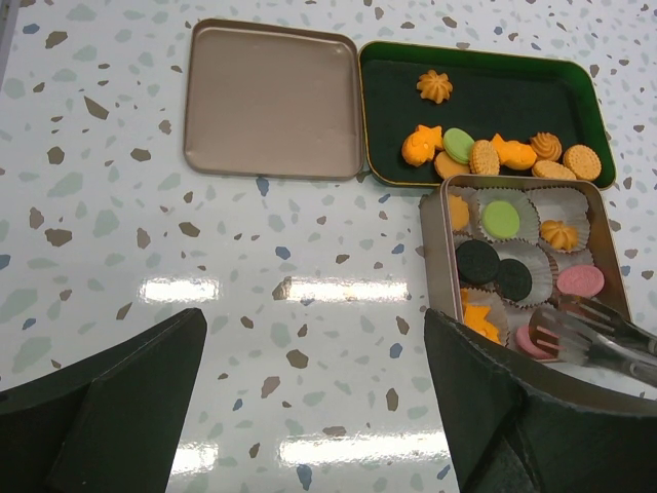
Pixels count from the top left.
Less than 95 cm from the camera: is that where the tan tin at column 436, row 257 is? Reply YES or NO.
YES
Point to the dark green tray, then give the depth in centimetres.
column 482, row 98, 49.7 cm
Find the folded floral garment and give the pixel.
No folded floral garment in this image
